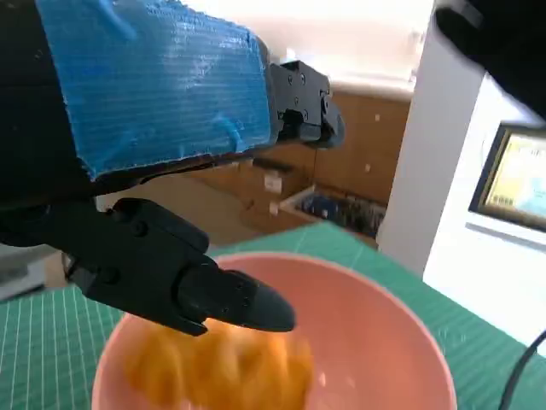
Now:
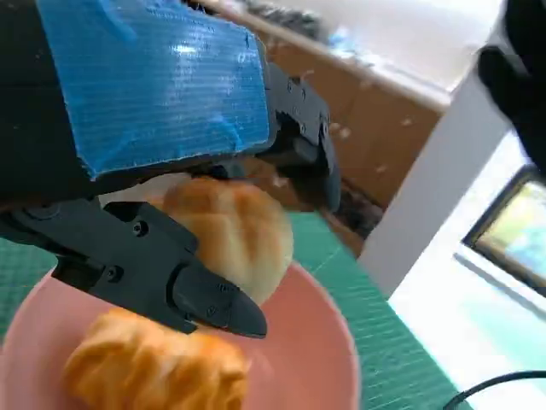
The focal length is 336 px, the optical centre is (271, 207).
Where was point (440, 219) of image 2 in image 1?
[442, 194]
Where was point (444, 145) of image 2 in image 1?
[422, 125]
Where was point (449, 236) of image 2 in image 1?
[456, 208]
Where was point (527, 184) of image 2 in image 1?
[511, 139]
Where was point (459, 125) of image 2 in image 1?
[430, 103]
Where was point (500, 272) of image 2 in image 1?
[516, 228]
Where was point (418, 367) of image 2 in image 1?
[480, 336]
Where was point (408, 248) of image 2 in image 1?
[421, 232]
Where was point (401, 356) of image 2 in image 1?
[460, 330]
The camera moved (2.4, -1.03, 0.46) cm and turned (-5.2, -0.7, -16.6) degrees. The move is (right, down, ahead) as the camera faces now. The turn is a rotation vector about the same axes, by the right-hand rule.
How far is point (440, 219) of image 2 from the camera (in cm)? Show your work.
Same point in image 1: (442, 194)
Lens distortion: small
Corrected for the turn = (442, 194) rotated by (5.2, 0.7, 16.6) degrees = (448, 214)
Disparity in x = 448 - 440 = 8 px, too small to triangulate
Depth by eye ~ 83.6 cm
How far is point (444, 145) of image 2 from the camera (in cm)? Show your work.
Same point in image 1: (422, 125)
Lens distortion: small
Corrected for the turn = (422, 125) rotated by (5.2, 0.7, 16.6) degrees = (452, 141)
Disparity in x = 452 - 444 = 8 px, too small to triangulate
Depth by eye ~ 80.5 cm
